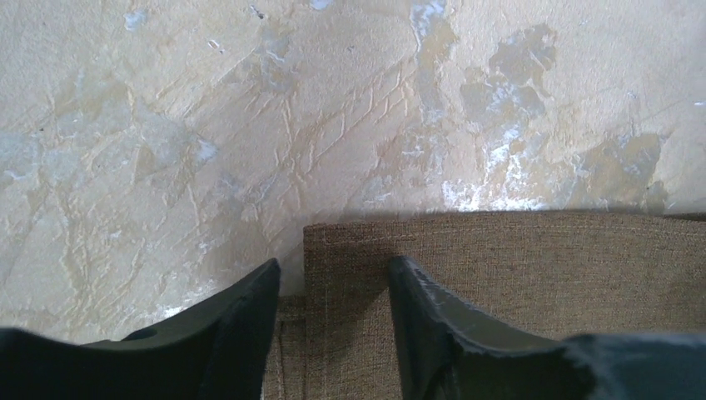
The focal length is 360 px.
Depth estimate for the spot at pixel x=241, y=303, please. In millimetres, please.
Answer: 97 mm, roughly.
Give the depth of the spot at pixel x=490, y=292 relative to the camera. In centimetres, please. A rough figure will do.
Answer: Approximately 17 cm.
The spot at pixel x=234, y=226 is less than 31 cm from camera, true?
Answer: yes
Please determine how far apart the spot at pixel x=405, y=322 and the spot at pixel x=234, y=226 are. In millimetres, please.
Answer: Best guess: 79 mm.
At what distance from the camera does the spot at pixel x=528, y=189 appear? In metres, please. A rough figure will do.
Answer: The depth is 0.17 m.
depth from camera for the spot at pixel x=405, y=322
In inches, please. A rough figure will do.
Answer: 5 in from the camera.
